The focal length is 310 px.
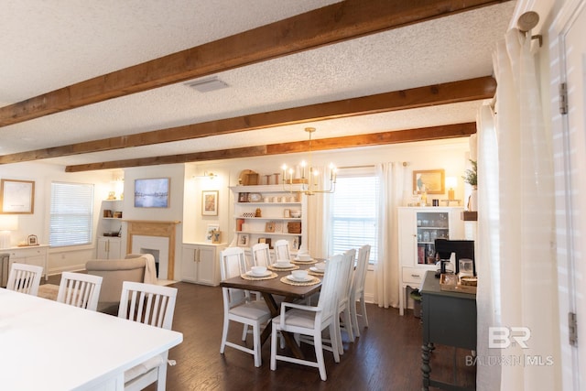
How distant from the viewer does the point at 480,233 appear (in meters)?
2.23

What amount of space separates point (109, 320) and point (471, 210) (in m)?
2.89

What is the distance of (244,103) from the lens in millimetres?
3141

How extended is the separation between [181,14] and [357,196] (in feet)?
13.7

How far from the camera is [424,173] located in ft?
16.1

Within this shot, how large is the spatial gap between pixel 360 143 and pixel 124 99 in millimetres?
2905

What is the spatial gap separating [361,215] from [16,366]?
184 inches

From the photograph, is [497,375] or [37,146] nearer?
[497,375]

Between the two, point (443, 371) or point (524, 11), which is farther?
point (443, 371)

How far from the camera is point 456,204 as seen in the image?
4.65 m

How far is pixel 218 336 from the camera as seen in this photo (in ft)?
12.2

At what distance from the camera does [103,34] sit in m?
1.91

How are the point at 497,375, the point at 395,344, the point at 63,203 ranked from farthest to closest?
the point at 63,203, the point at 395,344, the point at 497,375

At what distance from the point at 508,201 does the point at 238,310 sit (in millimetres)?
2687

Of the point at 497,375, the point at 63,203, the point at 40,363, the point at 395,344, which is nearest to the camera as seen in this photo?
the point at 40,363

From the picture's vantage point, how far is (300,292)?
285 cm

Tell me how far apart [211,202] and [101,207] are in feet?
11.8

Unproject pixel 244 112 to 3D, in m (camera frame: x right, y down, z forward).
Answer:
(-0.53, -0.92, 3.44)

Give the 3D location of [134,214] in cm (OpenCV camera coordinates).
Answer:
(-374, 45, 730)

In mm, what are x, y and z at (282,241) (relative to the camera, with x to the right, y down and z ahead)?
(-165, 718, 4871)

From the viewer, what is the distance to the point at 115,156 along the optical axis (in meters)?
6.21

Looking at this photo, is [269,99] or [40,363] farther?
[269,99]

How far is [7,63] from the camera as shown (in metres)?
2.28
